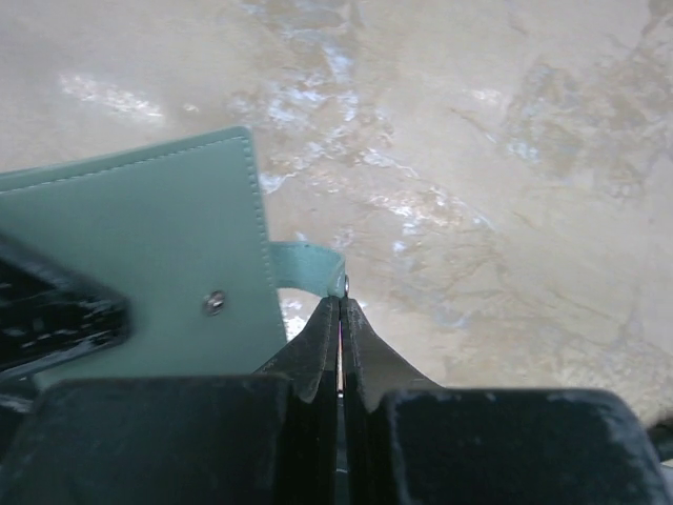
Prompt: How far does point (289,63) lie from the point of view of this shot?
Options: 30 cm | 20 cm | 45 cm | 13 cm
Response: 30 cm

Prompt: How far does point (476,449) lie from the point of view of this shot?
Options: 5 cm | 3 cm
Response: 3 cm

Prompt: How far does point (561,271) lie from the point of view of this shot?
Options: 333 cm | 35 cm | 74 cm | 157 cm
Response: 35 cm

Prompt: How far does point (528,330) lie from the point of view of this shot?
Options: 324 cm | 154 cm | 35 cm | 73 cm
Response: 35 cm

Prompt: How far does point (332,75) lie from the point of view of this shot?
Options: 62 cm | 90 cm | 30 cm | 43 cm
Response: 30 cm

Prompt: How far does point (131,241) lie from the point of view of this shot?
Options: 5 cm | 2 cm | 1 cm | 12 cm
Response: 12 cm

